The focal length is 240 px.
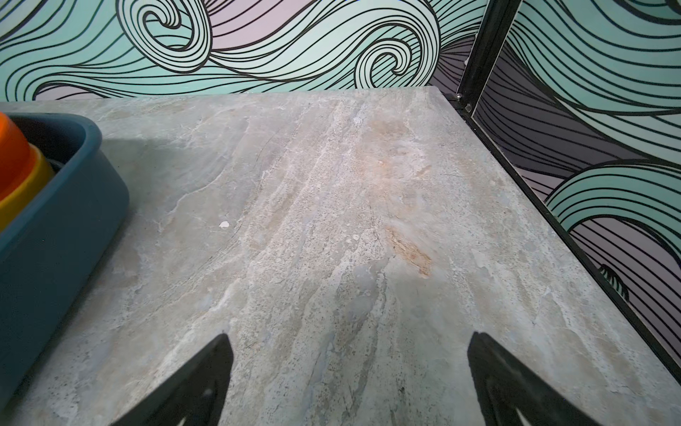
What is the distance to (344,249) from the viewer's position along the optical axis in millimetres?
212

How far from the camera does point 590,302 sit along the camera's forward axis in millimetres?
191

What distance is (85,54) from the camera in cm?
34.2

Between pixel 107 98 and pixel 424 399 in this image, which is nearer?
pixel 424 399

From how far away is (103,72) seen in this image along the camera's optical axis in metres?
0.355

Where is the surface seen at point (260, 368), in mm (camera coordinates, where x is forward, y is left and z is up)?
(154, 58, -96)

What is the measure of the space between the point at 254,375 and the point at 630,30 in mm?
426

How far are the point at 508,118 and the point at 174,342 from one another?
1.567 ft

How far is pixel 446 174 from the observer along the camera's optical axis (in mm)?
281

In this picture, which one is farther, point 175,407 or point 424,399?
point 424,399

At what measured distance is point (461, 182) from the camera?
0.272 meters

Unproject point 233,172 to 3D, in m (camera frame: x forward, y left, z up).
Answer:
(0.268, 0.131, 0.039)

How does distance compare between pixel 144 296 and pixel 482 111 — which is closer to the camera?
pixel 144 296

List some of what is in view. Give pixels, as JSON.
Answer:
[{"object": "yellow bowl", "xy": [22, 192]}]

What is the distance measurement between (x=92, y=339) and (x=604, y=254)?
0.463 m

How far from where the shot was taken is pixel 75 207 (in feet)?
0.523

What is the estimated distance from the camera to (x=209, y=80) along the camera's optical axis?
38.1 centimetres

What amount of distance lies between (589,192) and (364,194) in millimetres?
256
